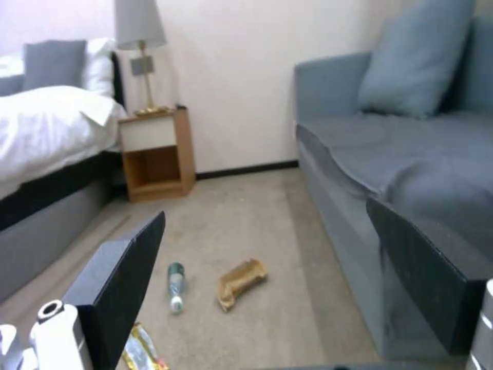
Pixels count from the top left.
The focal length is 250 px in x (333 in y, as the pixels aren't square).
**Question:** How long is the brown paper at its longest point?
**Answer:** 169 mm

